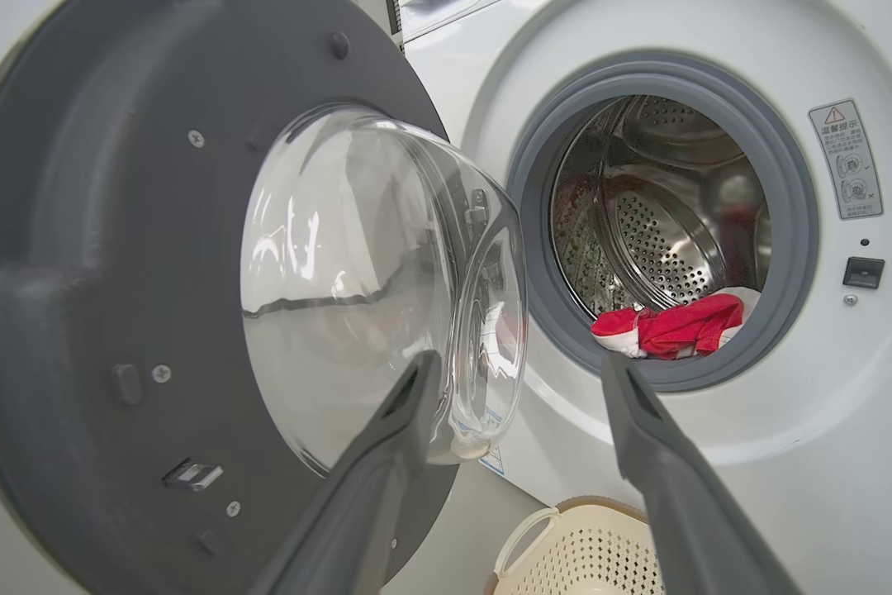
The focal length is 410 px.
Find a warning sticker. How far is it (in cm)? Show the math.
Pixel: (837, 121)
Endpoints: (831, 104), (865, 216)
Span in pixels = √((865 − 831)² + (216 − 104)²) = 117 px
True span ≈ 7.9 cm
Depth = focal length × true span ÷ span in pixels = 410 × 7.9 ÷ 117 = 27.7 cm
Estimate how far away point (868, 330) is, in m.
0.29
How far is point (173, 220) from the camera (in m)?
0.17
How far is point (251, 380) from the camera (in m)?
0.20
